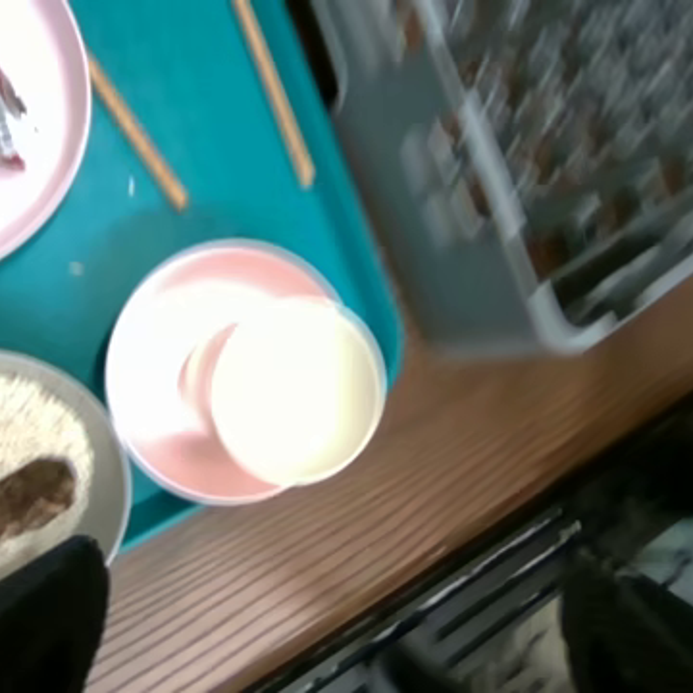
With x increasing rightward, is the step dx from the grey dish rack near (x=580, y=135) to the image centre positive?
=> no
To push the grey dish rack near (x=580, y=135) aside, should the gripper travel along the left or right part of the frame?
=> right
